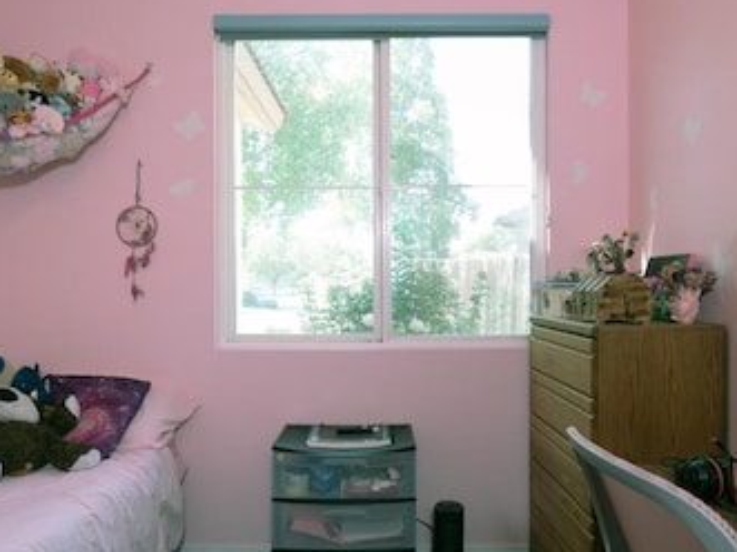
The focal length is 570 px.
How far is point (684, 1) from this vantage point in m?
2.04

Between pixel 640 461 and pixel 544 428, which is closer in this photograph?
pixel 640 461

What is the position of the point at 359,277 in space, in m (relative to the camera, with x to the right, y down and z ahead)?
(-0.03, 0.01, 2.61)

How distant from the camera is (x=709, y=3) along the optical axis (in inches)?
74.6

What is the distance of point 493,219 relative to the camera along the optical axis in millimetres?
2596

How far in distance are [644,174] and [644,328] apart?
2.98ft

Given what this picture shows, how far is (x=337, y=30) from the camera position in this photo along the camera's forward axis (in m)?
2.48

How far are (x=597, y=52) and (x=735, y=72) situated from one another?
82 centimetres

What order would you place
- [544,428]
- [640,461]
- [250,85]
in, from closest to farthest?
[640,461]
[544,428]
[250,85]

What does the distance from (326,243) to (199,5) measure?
1175mm

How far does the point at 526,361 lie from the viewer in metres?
2.48

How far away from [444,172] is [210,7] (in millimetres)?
1256

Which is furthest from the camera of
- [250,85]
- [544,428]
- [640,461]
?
[250,85]

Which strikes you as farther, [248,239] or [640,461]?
[248,239]

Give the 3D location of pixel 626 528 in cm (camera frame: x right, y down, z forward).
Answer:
(44, 42, 93)

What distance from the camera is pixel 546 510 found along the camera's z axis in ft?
7.21

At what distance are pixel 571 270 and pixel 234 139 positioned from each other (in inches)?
63.6

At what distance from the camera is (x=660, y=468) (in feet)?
5.17

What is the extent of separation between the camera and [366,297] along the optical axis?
2607 mm

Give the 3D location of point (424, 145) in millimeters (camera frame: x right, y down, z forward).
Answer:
(261, -595, 2593)

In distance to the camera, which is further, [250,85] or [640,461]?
[250,85]

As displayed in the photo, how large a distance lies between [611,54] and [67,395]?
2727mm

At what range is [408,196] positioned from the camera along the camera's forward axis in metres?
2.59
